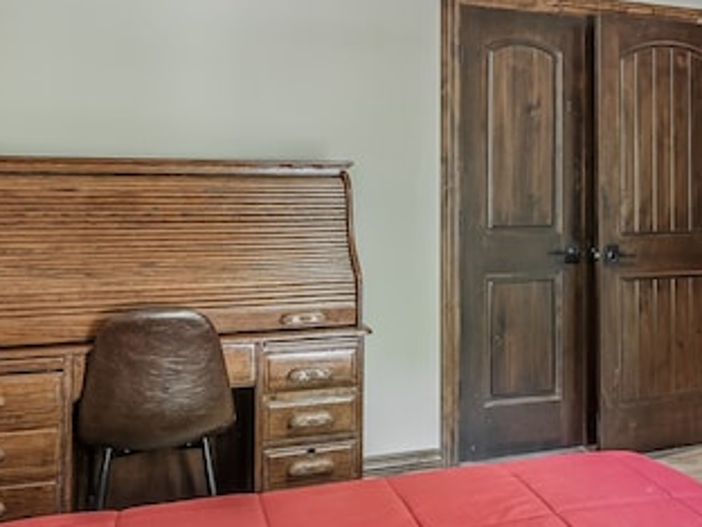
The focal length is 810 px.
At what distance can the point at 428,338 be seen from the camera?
3531 mm

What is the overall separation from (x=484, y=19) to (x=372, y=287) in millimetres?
1289

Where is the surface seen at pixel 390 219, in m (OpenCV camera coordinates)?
(0.17, -0.19, 3.44)

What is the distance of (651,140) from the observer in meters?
3.58

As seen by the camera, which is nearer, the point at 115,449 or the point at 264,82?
the point at 115,449

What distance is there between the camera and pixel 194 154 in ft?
10.6

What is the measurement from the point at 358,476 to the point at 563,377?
125 centimetres

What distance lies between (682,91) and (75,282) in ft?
8.88

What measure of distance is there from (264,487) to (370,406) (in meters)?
0.74

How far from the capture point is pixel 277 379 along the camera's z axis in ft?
9.26

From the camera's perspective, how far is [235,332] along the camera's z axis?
2.80 meters

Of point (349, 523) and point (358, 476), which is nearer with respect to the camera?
point (349, 523)

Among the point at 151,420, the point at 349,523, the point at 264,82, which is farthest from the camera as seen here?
the point at 264,82

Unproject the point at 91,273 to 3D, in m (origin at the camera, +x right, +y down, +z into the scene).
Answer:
(-0.79, 0.02, 2.71)

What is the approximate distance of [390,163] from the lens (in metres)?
3.42

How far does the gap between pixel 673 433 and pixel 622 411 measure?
0.32 meters

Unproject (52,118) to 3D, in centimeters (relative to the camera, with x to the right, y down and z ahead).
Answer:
(-107, -54, 313)

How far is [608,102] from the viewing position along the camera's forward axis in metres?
3.50

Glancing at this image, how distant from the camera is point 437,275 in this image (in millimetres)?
3512

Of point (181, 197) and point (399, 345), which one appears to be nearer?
point (181, 197)

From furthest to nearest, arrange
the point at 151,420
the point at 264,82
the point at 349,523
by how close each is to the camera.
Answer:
1. the point at 264,82
2. the point at 151,420
3. the point at 349,523

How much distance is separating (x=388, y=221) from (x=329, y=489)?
176cm

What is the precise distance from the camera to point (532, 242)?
12.0 ft
